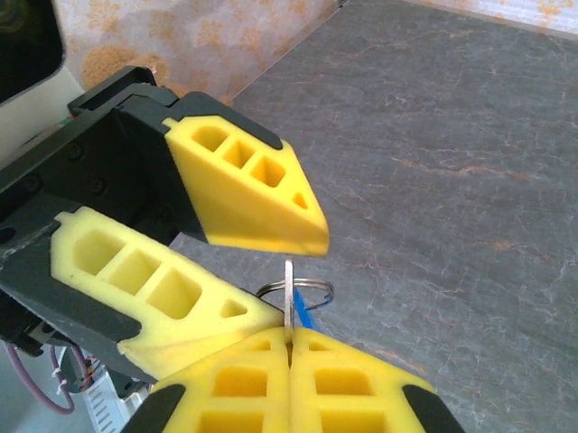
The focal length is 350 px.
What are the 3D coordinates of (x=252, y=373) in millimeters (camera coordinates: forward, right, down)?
(72, -8, 33)

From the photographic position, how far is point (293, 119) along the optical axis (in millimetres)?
620

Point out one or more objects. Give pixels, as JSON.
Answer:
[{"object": "keyring", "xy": [298, 290]}]

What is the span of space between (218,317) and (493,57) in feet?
2.072

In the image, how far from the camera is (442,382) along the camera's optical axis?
0.352 m

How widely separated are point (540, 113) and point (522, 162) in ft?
0.289

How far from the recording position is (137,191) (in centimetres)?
14.0

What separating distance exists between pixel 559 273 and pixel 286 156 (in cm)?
38.3

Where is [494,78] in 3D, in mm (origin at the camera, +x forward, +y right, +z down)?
(527, 304, -203)

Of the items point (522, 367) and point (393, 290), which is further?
point (393, 290)

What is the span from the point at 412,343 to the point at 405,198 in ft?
0.607

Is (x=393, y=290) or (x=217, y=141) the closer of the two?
(x=217, y=141)

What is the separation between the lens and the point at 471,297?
1.260 ft

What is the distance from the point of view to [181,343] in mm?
82

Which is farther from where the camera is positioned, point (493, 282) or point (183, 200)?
point (493, 282)

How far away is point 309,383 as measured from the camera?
2.57 inches

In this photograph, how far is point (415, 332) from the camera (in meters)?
0.384

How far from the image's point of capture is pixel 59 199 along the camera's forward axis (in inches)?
3.90
